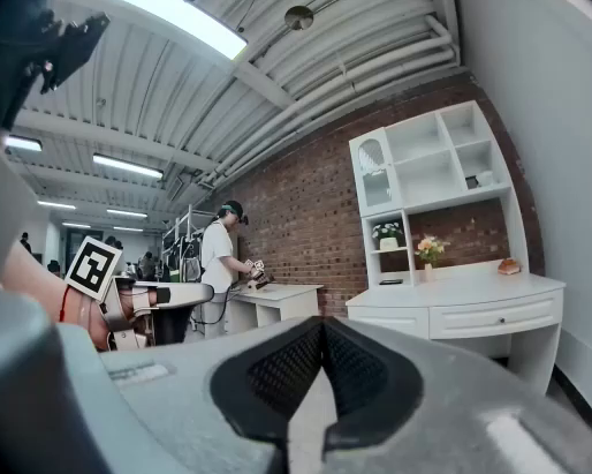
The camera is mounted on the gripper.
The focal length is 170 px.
Weighing the spot at pixel (447, 226) against the spot at pixel (262, 160) for camera distance, the nearer is the spot at pixel (447, 226).
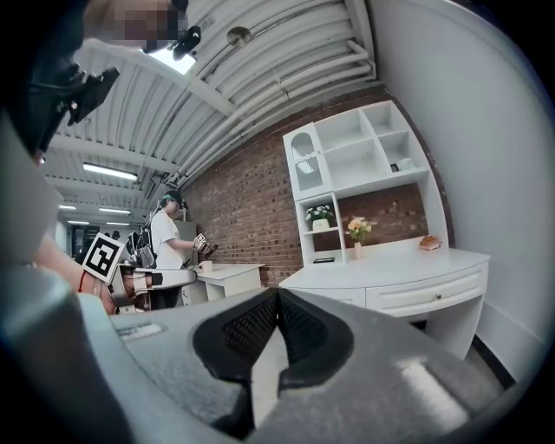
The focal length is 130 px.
Weighing the spot at pixel (384, 130) against the spot at pixel (220, 194) for camera distance, the nearer is the spot at pixel (384, 130).
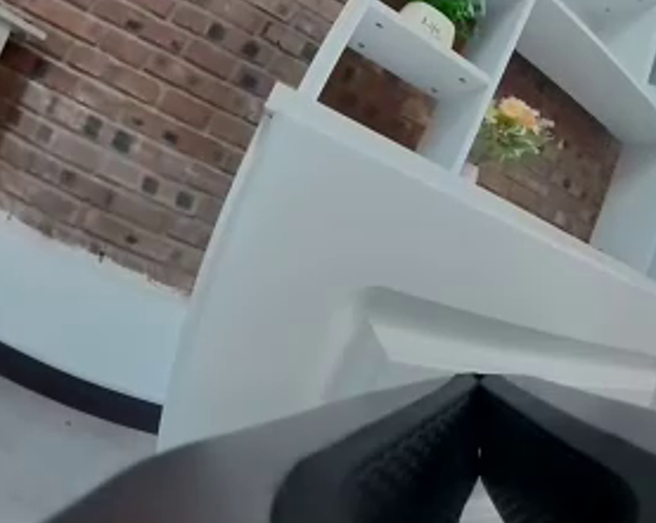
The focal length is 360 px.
Weighing the spot at pixel (616, 247) against the spot at pixel (162, 31) for camera distance, the nearer is the spot at pixel (162, 31).
